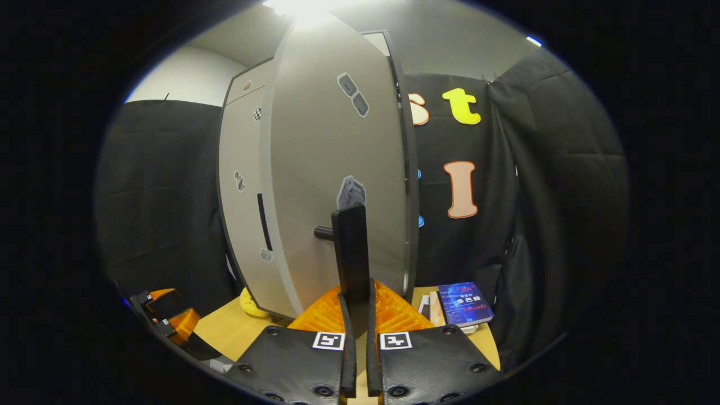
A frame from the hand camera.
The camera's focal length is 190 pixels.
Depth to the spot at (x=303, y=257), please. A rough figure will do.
About 12 centimeters.
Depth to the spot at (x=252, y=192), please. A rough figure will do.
About 15 centimeters.
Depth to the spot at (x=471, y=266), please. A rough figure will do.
About 35 centimeters.
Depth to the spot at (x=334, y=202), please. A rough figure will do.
About 13 centimeters.
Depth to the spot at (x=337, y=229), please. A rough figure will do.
About 11 centimeters.
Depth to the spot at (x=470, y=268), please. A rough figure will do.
About 35 centimeters.
